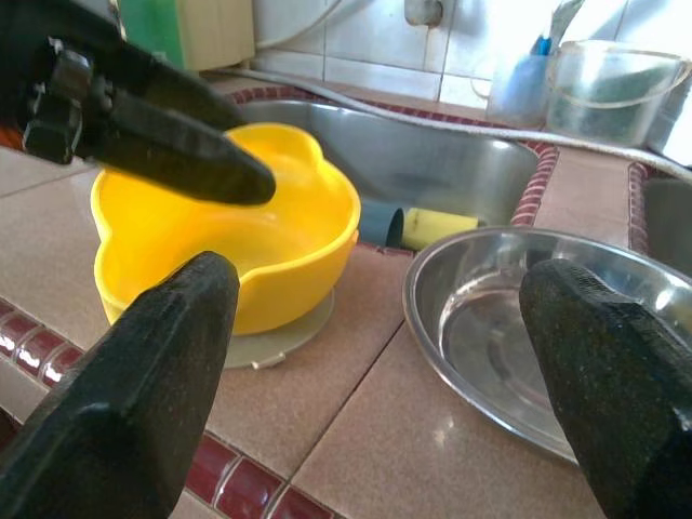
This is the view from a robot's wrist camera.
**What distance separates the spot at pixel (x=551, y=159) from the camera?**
16.8 in.

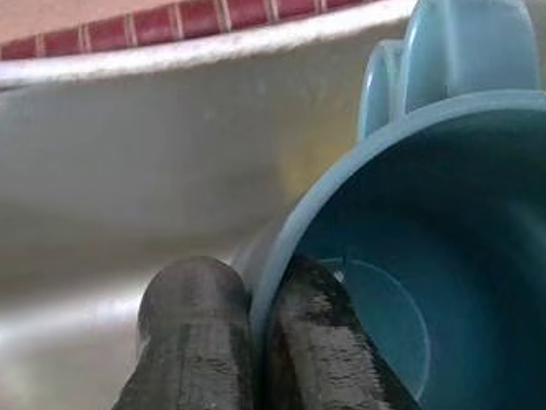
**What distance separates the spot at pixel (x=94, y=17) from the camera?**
10.6 in.

